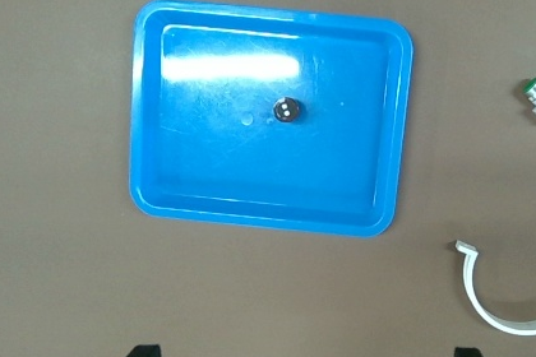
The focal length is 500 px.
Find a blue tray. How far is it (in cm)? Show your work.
Pixel: (213, 154)
Endpoints: (132, 105), (402, 130)
Apparent span = sqrt((402 - 132)^2 + (130 - 105)^2) = 271 px
Real span ≈ 32.9 cm
Depth = focal length * real span / apparent span = 500 * 32.9 / 271 = 60.7 cm
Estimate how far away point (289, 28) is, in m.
0.59
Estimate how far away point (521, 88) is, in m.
0.61
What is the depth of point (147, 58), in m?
0.59
